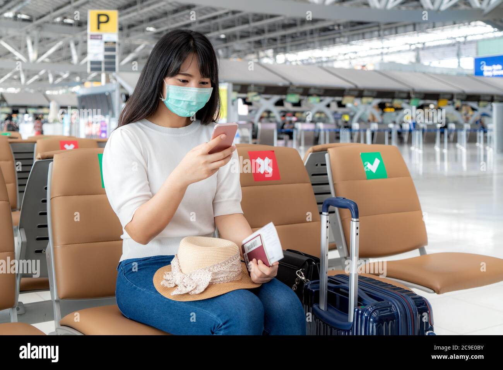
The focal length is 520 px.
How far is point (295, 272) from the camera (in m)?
1.668
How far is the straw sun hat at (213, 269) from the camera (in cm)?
132.6
